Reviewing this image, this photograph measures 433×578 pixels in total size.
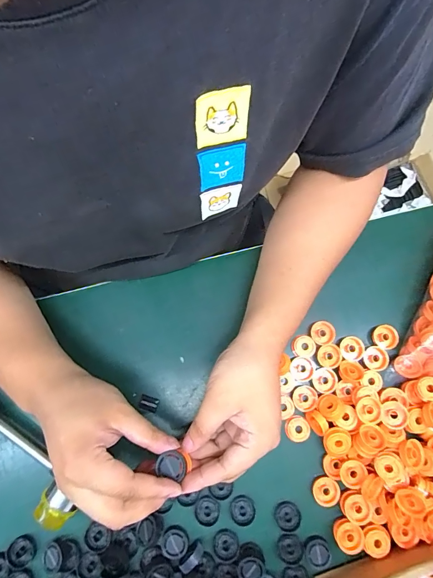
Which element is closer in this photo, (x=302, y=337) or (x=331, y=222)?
(x=331, y=222)

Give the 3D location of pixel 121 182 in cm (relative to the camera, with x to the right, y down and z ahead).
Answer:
(-6.9, -7.7, 25.0)

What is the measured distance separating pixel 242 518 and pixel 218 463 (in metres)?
0.10

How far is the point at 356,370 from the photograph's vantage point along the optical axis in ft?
1.18

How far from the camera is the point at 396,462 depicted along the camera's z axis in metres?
0.32

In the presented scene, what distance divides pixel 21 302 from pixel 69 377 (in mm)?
102

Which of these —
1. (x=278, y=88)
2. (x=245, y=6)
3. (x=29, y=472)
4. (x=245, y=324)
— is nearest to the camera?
(x=245, y=6)

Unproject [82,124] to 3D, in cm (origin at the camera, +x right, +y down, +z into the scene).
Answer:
(-7.9, -9.7, 20.5)

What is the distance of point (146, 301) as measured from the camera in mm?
396

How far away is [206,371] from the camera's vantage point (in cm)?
38.0

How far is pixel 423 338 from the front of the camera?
354 mm

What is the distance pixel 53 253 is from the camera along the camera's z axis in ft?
0.98

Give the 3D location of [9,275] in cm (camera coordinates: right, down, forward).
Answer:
(-20.9, -1.3, 35.0)

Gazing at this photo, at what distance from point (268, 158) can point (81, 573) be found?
0.41 meters

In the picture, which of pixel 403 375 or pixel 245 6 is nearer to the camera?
pixel 245 6

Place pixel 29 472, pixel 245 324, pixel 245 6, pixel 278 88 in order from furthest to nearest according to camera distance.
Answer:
pixel 29 472 > pixel 245 324 > pixel 278 88 > pixel 245 6

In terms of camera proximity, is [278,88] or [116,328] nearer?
[278,88]

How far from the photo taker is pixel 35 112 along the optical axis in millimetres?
193

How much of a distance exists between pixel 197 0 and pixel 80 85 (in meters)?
0.07

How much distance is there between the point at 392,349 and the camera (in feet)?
1.22

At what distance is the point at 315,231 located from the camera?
0.33 m

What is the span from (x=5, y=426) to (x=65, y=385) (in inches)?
4.77

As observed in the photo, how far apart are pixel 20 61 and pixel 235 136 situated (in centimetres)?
13.0
